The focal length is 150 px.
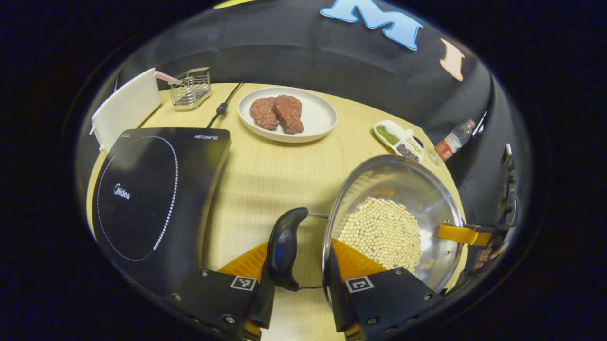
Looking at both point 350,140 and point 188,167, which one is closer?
point 188,167

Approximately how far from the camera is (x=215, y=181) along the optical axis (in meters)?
0.155

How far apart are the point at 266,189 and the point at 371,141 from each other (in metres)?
0.282

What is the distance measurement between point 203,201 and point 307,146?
205 mm

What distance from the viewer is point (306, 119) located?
0.317 meters

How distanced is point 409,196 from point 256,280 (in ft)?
0.911

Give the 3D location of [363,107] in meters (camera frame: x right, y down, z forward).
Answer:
(0.217, -0.272, 0.462)

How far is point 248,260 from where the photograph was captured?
9.5 cm

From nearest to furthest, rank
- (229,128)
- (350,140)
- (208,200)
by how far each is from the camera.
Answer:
(208,200)
(229,128)
(350,140)

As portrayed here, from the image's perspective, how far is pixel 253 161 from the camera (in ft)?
0.754

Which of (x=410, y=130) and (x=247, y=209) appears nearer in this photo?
(x=247, y=209)

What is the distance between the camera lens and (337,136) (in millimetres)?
316

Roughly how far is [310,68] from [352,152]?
1.210 feet

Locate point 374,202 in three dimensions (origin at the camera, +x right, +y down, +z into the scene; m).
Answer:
(0.120, 0.054, 0.228)

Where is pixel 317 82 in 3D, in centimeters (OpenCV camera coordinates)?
(5.2, -36.5, 43.9)

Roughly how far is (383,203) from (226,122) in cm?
34.5

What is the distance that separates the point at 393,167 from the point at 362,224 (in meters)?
0.111

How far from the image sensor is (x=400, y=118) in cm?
55.0

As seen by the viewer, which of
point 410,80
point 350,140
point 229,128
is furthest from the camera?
point 410,80

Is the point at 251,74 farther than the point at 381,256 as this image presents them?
Yes

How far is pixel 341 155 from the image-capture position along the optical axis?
28.3 centimetres

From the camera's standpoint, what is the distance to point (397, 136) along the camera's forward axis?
0.366m

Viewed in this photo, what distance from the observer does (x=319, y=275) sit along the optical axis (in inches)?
6.06
